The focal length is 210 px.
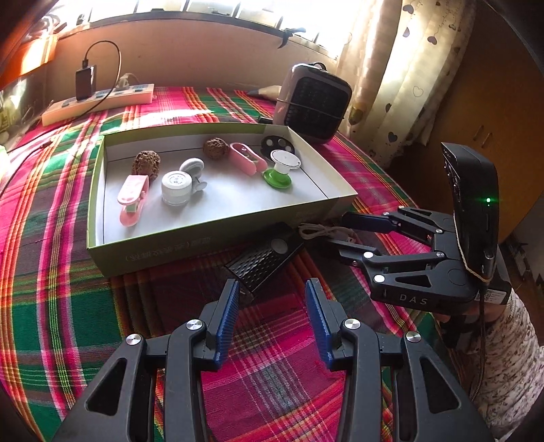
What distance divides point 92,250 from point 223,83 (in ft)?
1.937

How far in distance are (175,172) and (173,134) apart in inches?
2.66

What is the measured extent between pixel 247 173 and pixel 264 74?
0.496 metres

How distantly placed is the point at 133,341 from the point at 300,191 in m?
0.215

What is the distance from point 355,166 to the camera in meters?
0.357

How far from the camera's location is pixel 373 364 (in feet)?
0.176

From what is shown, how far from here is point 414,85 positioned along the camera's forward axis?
1.822ft

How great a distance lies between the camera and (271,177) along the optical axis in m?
0.226

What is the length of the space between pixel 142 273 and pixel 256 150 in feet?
0.685

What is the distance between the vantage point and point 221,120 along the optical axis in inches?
11.91

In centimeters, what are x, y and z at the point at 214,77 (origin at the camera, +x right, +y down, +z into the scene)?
(-16.1, -43.0, 45.6)

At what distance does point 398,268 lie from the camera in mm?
135

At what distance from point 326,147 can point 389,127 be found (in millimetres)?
626

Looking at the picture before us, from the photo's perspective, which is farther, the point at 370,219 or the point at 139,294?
the point at 370,219

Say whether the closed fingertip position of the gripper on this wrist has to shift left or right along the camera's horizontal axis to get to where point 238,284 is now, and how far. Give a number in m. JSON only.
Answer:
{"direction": "left", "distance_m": 0.019}

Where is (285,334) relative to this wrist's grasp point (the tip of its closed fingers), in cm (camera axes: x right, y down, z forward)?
(0.9, 3.6, -0.1)

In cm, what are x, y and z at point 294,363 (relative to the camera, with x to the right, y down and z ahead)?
(1.5, 8.7, 11.8)

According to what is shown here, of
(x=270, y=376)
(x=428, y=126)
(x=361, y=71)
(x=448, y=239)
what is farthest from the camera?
(x=428, y=126)

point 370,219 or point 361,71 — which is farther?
point 361,71

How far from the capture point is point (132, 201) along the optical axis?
4.81 inches

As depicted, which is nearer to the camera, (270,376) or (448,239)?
(270,376)

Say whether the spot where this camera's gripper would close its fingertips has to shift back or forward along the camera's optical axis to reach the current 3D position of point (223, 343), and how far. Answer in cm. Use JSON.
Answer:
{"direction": "back", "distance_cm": 5.7}

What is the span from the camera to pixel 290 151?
261 millimetres

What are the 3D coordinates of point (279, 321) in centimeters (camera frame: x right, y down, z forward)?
(0.5, 6.2, 13.5)

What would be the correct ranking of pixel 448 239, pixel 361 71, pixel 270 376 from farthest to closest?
pixel 361 71, pixel 448 239, pixel 270 376

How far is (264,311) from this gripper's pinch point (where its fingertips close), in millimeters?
22

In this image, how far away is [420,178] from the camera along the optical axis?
32.50 inches
